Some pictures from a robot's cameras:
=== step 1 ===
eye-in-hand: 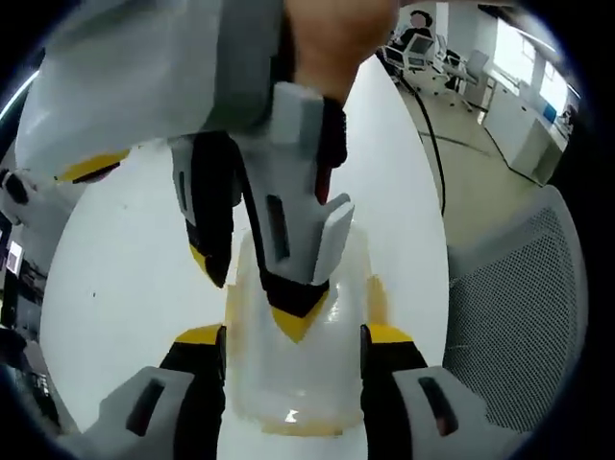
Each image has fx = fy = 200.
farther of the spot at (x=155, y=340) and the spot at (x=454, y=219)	the spot at (x=454, y=219)
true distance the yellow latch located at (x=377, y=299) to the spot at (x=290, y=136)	199 mm
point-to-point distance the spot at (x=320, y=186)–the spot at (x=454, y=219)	1392 mm
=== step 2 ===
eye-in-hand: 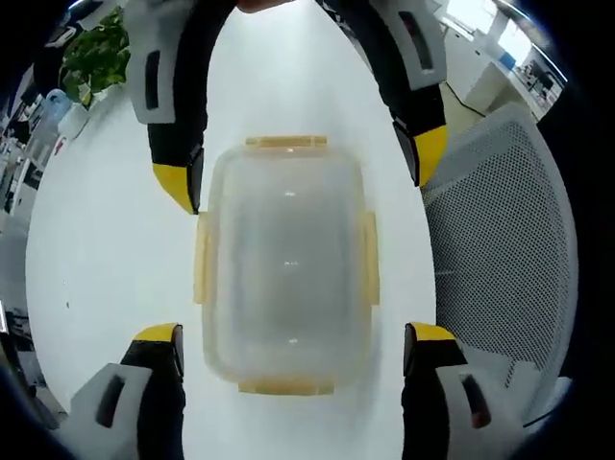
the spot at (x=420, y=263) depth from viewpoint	193 mm
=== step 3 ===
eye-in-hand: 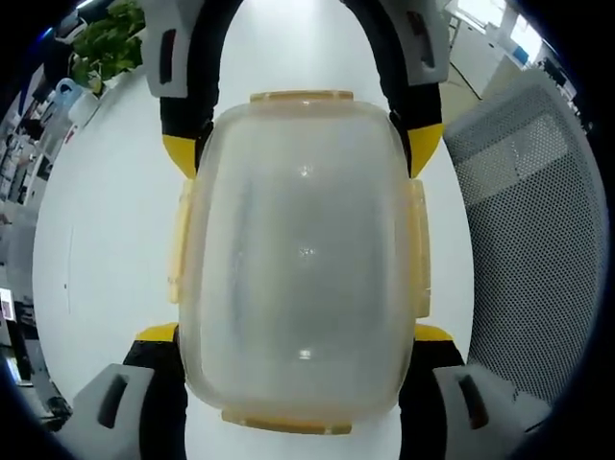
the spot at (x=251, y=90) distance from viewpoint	201 mm
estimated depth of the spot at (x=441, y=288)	136 mm
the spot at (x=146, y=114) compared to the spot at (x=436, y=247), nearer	the spot at (x=436, y=247)
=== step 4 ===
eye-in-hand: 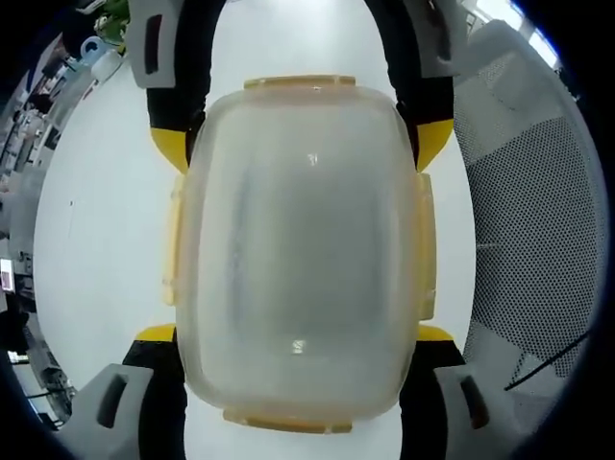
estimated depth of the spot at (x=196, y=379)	64 mm
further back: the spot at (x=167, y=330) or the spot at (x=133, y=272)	the spot at (x=133, y=272)
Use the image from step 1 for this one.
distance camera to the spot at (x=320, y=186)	64 mm
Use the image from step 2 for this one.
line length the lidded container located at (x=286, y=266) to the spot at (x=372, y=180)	134 mm
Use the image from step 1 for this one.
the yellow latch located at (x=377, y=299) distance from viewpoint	202 mm
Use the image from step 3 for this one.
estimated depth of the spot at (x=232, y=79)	213 mm
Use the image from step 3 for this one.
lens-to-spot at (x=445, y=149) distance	167 mm
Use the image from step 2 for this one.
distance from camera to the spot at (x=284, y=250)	195 mm
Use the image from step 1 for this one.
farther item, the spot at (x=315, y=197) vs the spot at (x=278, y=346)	the spot at (x=278, y=346)
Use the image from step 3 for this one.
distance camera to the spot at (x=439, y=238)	147 mm
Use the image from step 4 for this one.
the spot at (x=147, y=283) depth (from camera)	153 mm
